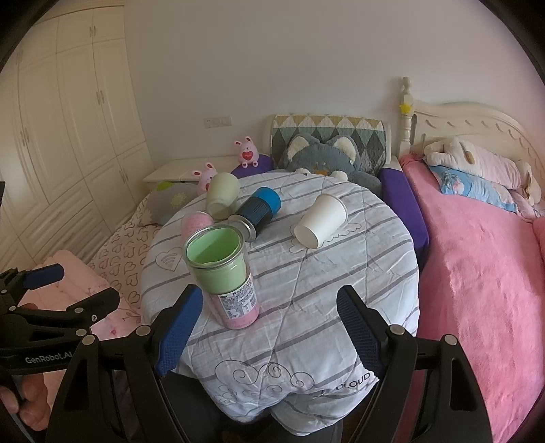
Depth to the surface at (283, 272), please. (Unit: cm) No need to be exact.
34 centimetres, roughly.
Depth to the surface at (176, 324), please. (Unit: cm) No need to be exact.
8 centimetres, roughly.
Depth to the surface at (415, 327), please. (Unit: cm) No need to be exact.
29 centimetres, roughly.
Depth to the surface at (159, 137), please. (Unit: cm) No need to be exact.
170 centimetres, roughly.
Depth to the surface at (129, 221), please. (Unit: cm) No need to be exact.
136 centimetres, roughly.
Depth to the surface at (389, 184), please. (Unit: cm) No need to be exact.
80 centimetres, roughly.
